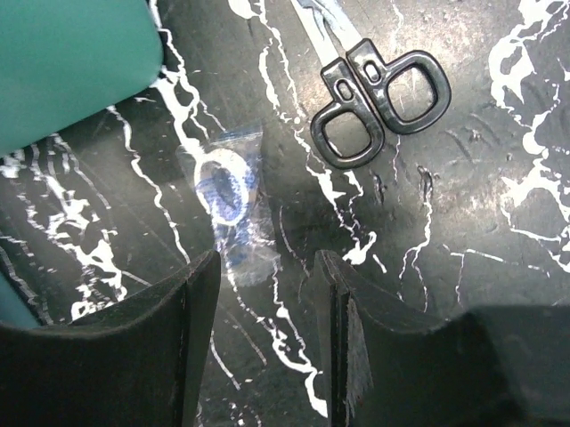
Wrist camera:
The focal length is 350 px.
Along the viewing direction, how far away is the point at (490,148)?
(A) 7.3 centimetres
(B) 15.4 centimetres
B

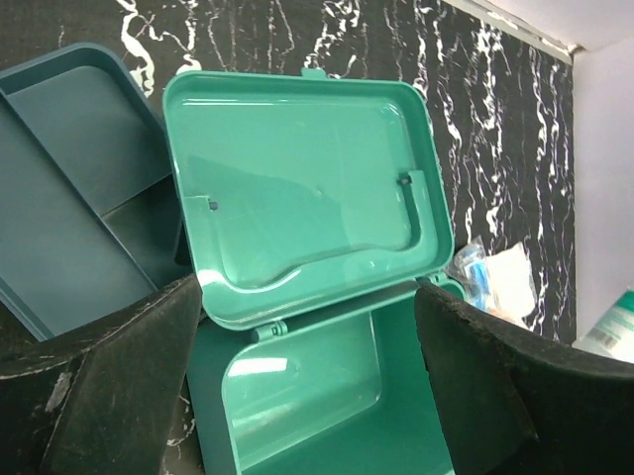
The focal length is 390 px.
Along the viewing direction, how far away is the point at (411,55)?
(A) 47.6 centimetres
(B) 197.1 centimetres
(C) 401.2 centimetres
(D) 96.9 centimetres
A

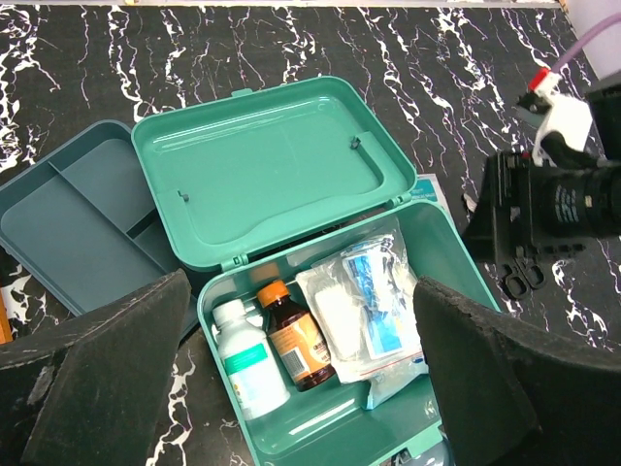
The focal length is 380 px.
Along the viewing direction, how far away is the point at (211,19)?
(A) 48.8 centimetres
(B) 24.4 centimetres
A

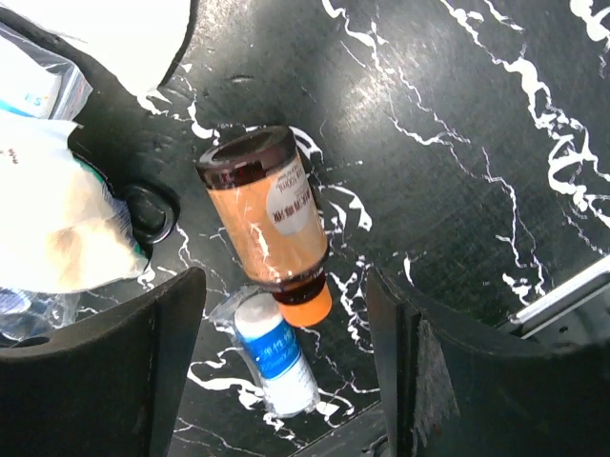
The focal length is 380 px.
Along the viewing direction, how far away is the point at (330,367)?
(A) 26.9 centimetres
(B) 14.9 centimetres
A

